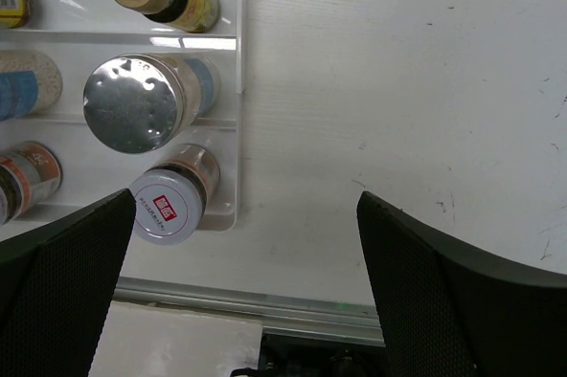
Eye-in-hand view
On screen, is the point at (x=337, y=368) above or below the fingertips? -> below
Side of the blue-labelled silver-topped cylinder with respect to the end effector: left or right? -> left
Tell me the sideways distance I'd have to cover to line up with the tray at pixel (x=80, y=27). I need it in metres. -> left: 0.165 m
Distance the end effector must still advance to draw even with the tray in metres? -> 0.233 m
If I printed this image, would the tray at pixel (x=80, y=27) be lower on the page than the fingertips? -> no
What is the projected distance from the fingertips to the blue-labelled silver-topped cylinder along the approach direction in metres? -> 0.078 m
